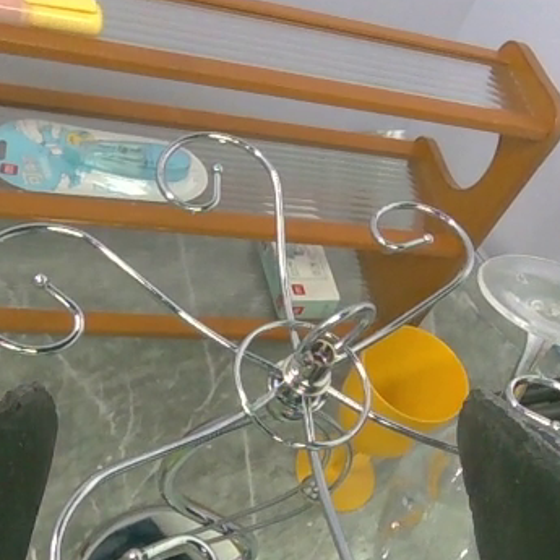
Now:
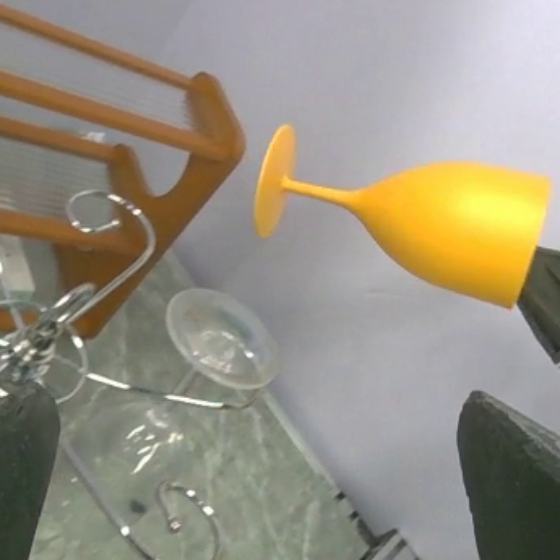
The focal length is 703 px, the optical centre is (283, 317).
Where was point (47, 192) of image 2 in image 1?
[347, 196]
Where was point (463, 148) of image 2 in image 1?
out of view
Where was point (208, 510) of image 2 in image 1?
hidden
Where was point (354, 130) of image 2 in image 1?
out of view
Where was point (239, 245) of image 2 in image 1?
[559, 235]
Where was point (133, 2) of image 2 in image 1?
out of view
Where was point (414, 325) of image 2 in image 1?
out of view
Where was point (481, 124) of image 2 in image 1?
out of view
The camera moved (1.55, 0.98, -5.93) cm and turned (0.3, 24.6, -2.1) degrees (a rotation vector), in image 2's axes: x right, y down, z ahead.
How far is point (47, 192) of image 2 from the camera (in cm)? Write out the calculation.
Match in image 1: (347, 196)
Lens distortion: small
Without the rotation = (347, 196) rotated by (-0.3, -24.6, 2.1) degrees = (40, 190)
Shift in x = 40 - 47 = -7 px, too small to triangulate
Depth by eye ≈ 65.6 cm
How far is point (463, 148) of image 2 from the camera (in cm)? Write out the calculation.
Match in image 1: out of view, so can't triangulate
Depth by eye ≈ 76.6 cm
